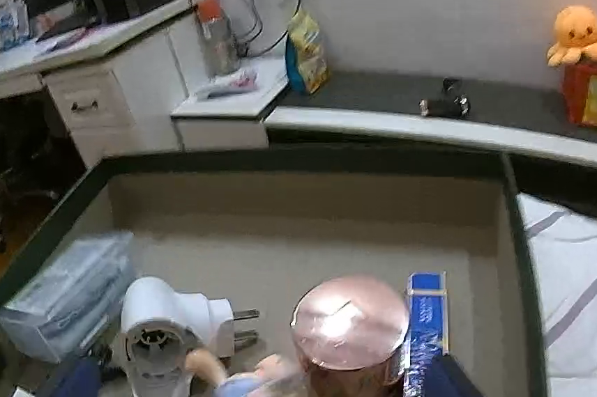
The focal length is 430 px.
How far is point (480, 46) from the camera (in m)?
1.012
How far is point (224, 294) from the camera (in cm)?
25.5
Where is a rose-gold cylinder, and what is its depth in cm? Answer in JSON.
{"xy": [351, 322], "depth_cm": 16.0}
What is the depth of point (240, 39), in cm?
134.8
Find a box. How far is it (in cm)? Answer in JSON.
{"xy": [591, 105], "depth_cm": 76.9}
